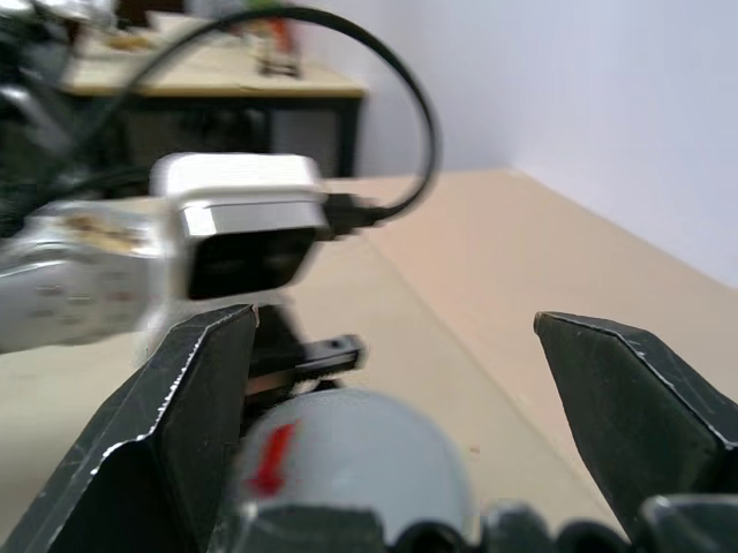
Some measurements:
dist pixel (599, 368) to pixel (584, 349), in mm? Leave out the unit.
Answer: 6
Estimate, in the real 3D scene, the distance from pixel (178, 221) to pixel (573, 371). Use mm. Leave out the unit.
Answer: 112
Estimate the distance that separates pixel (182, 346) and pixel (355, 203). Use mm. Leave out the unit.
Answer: 117
